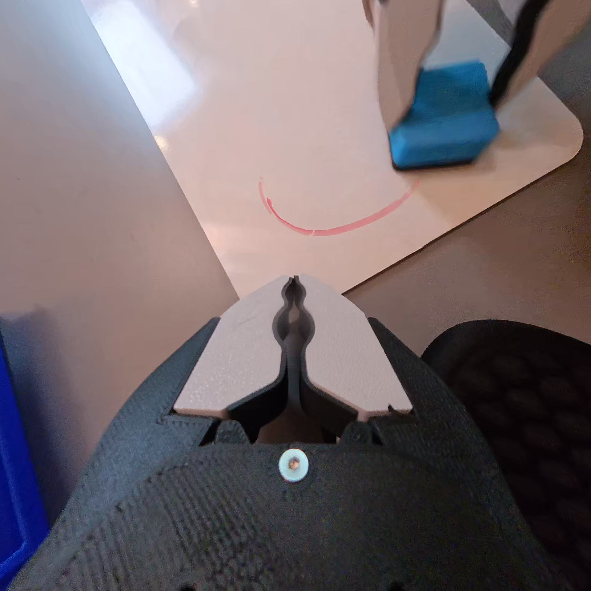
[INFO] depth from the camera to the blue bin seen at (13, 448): 127 mm
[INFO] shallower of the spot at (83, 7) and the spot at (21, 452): the spot at (21, 452)
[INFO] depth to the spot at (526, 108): 155 mm
